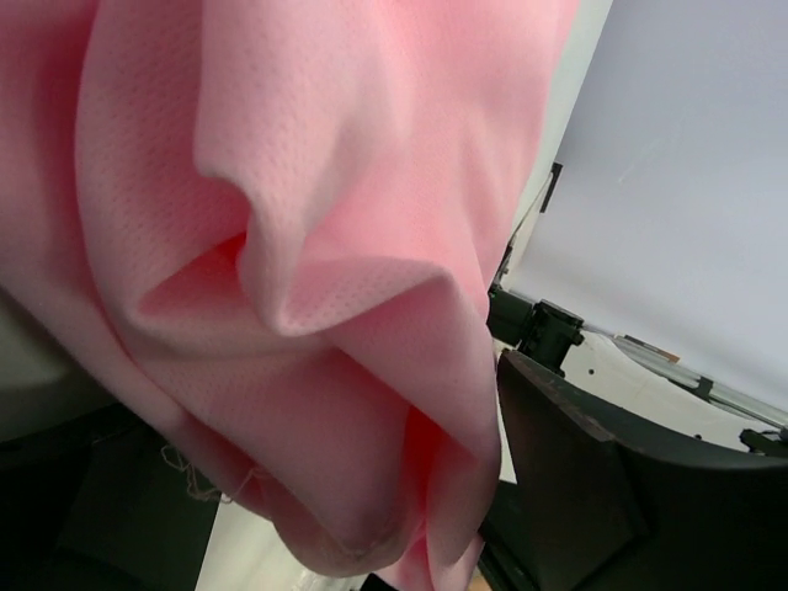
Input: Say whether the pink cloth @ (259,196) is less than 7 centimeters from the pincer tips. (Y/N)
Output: N
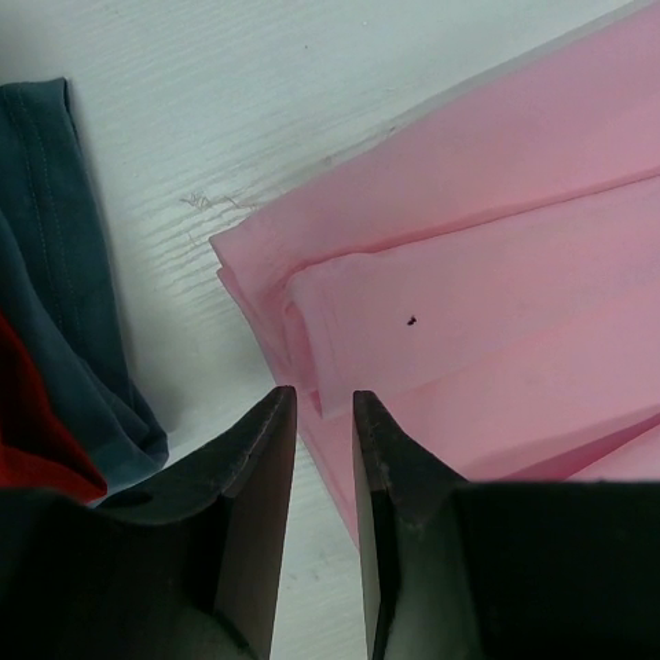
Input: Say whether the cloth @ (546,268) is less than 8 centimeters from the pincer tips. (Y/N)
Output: N
